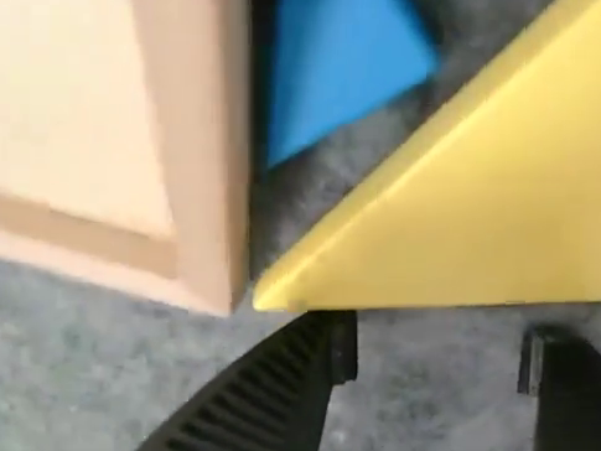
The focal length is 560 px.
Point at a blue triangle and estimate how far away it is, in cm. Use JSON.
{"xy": [326, 37], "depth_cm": 9.2}
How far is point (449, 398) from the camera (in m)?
0.142
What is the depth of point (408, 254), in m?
0.105
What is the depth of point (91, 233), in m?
0.130
